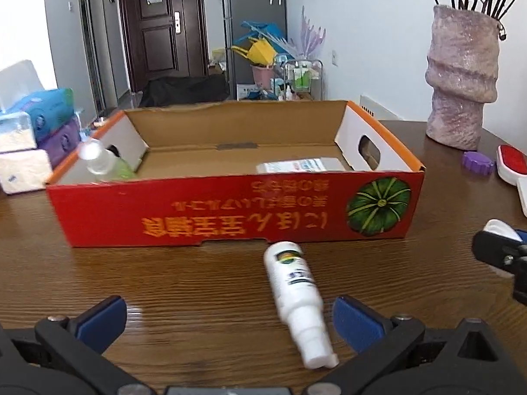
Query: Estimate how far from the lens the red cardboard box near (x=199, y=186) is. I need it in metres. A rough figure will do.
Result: 0.25
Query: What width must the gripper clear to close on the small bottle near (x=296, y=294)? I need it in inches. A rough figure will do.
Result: 1
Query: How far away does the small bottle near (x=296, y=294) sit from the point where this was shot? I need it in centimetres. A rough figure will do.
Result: 20
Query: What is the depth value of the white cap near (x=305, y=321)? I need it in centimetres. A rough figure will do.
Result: 18
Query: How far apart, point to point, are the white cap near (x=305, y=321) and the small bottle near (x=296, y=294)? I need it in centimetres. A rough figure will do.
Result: 2
